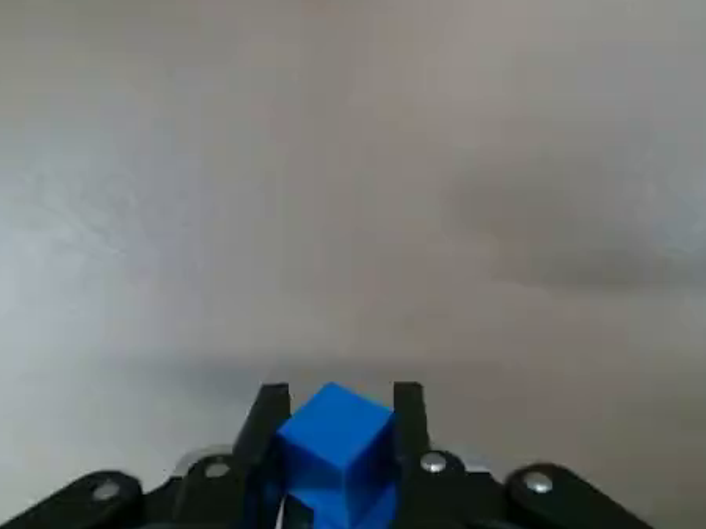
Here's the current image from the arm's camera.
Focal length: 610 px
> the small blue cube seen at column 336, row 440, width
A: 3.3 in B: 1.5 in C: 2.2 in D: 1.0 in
D
